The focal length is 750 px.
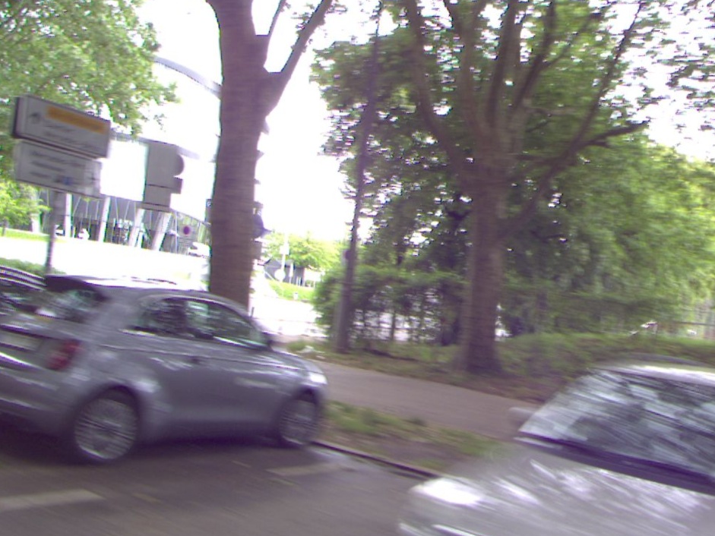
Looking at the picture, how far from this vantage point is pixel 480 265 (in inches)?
634

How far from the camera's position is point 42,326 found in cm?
644

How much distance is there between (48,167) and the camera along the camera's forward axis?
14088 mm

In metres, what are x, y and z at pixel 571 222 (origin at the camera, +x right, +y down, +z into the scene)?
(6.69, -1.39, 23.00)

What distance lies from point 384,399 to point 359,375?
9.79 ft

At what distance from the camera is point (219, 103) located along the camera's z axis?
35.2ft

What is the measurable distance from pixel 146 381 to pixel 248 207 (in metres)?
4.48

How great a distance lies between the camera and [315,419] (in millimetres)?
8286

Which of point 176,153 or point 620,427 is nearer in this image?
point 620,427

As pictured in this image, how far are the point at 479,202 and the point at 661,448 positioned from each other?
12199mm

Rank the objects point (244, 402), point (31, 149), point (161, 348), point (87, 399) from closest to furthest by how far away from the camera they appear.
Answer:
point (87, 399)
point (161, 348)
point (244, 402)
point (31, 149)

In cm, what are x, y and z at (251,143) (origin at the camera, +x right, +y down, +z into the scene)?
(-142, -163, 1068)

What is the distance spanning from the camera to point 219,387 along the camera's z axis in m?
7.31

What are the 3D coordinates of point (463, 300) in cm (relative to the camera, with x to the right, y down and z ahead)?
(254, 75, 1780)

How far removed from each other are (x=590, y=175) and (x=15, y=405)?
64.4 feet

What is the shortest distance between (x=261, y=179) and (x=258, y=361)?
375 cm

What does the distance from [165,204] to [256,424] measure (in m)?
7.89

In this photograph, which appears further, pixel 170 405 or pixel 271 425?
pixel 271 425

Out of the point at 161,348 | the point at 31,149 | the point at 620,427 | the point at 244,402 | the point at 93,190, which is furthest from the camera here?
the point at 93,190

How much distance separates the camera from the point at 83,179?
1462 cm

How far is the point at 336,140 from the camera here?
2561 centimetres

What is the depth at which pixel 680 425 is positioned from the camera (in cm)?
442
